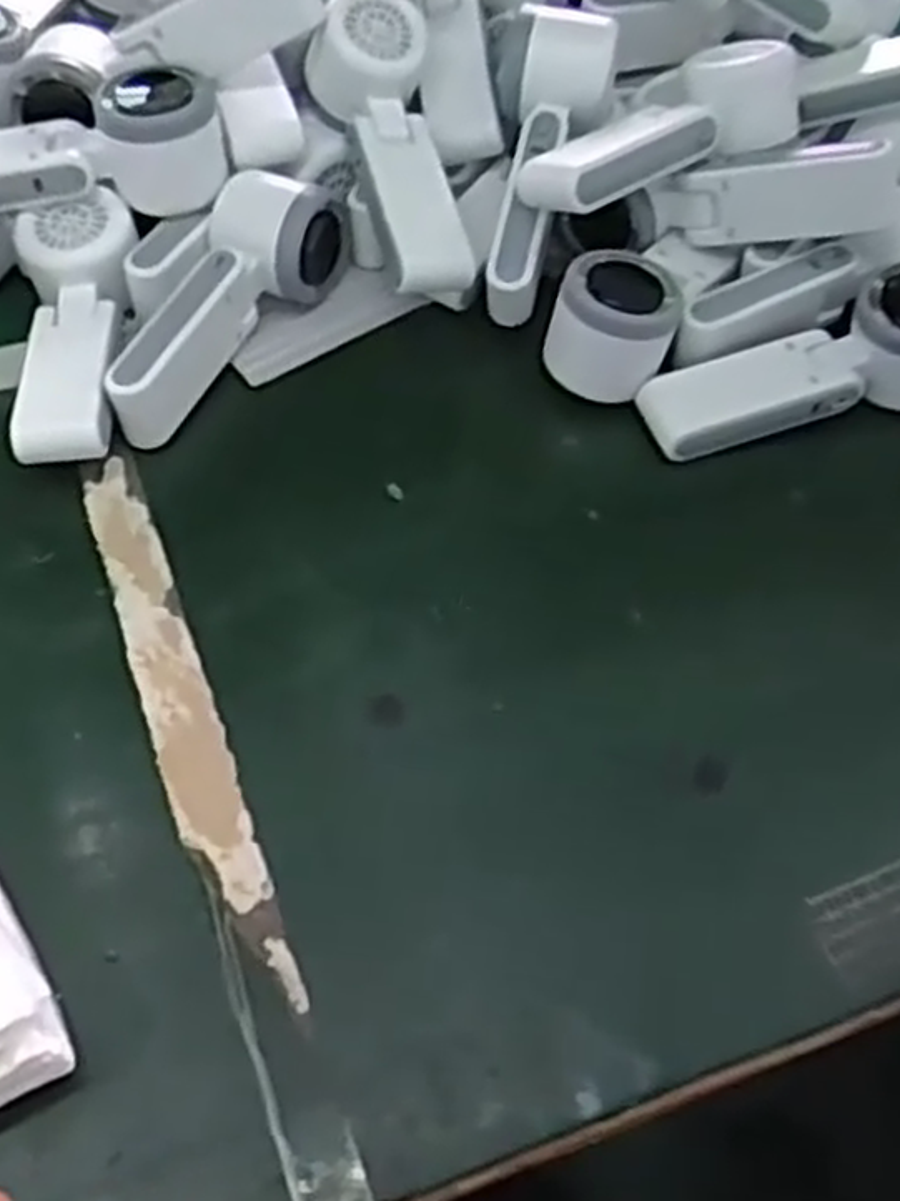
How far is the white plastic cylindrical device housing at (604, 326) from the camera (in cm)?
59.7
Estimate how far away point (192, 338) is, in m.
0.571
